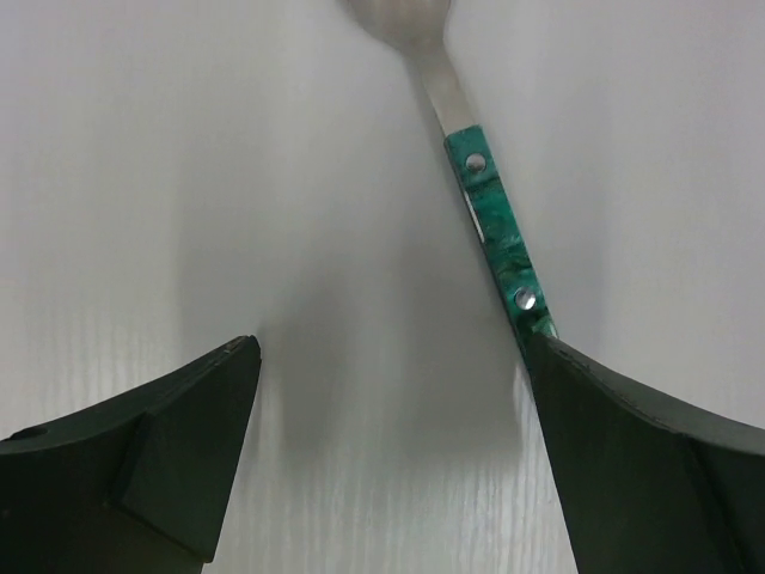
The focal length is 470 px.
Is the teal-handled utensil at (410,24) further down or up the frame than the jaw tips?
up
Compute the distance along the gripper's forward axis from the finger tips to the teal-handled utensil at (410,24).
approx. 8.3 cm
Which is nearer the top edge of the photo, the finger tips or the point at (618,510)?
the finger tips
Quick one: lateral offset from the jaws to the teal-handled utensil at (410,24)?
0.5 cm right
